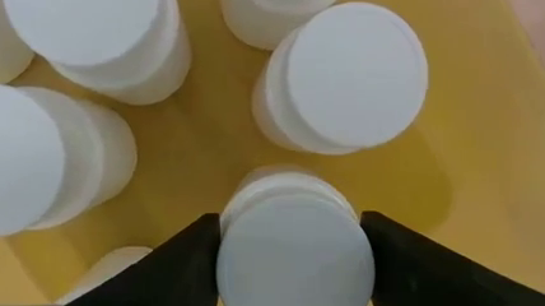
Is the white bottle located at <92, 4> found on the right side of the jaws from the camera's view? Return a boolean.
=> False
